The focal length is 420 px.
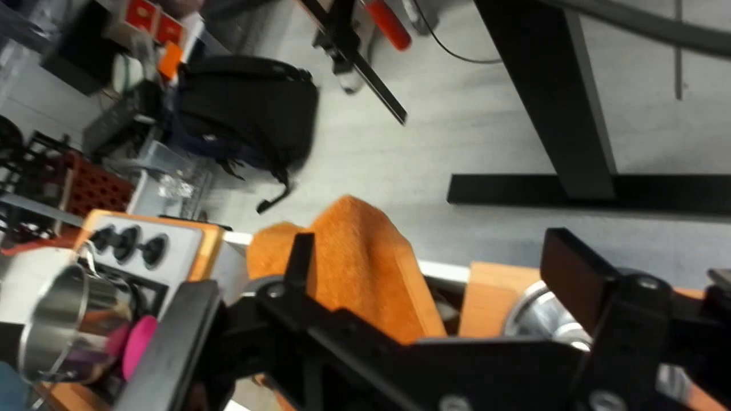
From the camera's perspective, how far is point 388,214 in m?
1.144

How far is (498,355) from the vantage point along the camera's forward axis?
91 millimetres

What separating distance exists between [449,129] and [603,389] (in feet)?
3.692

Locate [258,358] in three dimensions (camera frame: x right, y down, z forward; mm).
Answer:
(-30, 41, 114)

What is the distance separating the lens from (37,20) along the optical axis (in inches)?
60.08

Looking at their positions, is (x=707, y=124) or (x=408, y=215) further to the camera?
(x=408, y=215)

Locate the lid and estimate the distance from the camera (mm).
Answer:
(537,313), 298 mm

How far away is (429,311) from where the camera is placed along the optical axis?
1.175 feet

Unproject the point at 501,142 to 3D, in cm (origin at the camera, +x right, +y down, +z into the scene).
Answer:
(33.6, -16.4, 105.9)

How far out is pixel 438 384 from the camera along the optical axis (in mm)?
72

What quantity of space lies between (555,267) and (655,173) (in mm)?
889

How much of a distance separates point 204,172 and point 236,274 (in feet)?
3.538

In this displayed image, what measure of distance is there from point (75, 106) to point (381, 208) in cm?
144.0

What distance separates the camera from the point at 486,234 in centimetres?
99.2

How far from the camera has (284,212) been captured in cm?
136.5

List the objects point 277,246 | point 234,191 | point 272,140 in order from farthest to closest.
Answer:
point 234,191 → point 272,140 → point 277,246

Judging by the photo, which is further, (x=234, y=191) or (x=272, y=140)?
(x=234, y=191)

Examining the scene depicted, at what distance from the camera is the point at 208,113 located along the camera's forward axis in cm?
121.5
